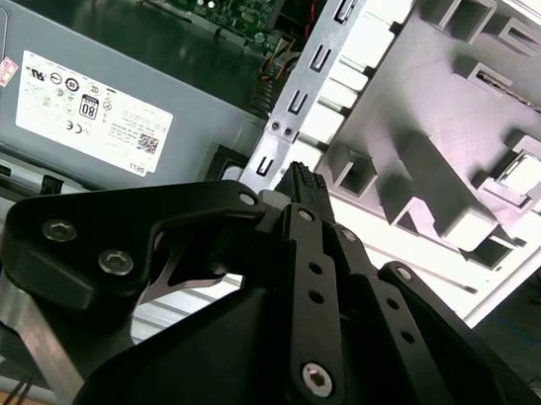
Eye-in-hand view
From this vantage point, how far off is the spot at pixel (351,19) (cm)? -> about 16.7 cm
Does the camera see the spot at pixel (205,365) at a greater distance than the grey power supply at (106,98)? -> no
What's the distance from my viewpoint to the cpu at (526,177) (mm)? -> about 367 mm
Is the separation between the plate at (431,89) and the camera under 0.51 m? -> yes
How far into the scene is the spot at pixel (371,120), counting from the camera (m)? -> about 0.361 m
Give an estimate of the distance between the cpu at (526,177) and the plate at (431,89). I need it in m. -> about 0.128 m
